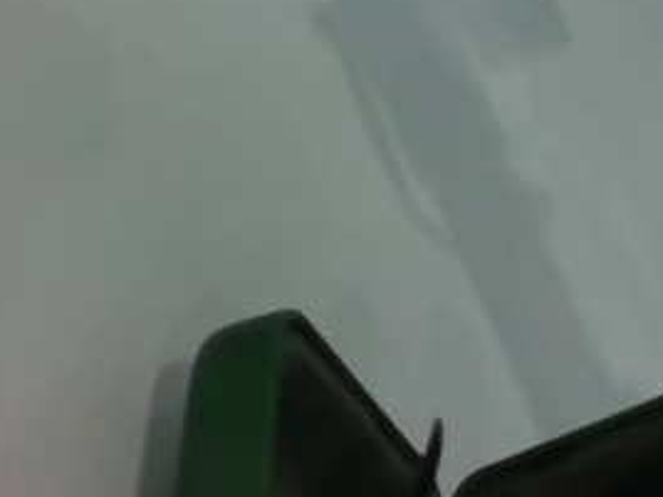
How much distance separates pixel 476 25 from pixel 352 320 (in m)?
0.137

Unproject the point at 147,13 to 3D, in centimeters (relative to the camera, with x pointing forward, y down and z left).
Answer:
(27.5, -4.3, 3.4)

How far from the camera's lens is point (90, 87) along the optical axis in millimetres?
253

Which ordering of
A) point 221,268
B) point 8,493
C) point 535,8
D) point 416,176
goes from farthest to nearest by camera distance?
point 535,8 > point 416,176 > point 221,268 > point 8,493

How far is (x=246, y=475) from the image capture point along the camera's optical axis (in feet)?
0.733

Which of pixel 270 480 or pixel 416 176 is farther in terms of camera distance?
pixel 416 176

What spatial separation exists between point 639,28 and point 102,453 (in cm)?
36.5

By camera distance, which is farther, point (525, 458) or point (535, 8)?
point (535, 8)

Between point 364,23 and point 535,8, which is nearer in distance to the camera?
point 364,23

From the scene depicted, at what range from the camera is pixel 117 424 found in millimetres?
233

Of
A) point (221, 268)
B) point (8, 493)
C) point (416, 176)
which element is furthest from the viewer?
point (416, 176)

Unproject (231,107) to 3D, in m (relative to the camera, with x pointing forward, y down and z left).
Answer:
(0.287, -0.027, 0.019)

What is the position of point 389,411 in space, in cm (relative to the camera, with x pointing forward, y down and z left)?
(29.7, 3.2, -1.2)

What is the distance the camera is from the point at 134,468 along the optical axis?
233mm

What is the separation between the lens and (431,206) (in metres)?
0.346

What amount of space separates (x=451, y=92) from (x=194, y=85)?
0.374 ft

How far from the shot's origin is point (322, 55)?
1.065 feet

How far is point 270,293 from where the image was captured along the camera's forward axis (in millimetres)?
278

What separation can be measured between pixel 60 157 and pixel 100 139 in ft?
0.036

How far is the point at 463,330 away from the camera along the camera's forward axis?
1.103ft

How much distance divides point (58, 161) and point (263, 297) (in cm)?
5.2

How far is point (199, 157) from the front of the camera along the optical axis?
27.3cm

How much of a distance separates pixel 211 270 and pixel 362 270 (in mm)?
51
